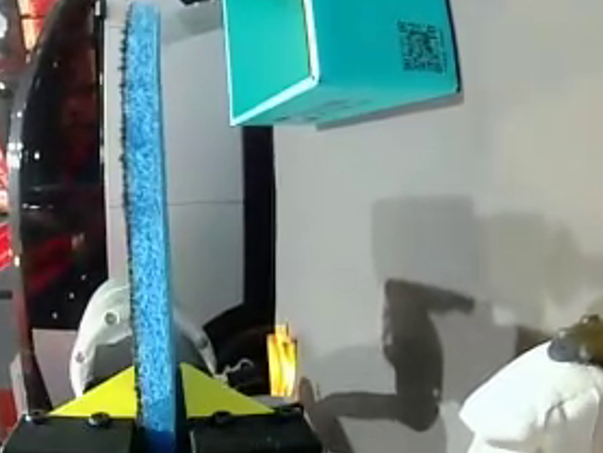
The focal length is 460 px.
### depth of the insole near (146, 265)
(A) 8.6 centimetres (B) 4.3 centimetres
A

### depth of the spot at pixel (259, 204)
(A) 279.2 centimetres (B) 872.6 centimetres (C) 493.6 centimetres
A

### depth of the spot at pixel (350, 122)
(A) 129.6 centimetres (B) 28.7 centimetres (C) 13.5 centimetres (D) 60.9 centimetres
D

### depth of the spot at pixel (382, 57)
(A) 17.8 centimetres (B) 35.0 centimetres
B

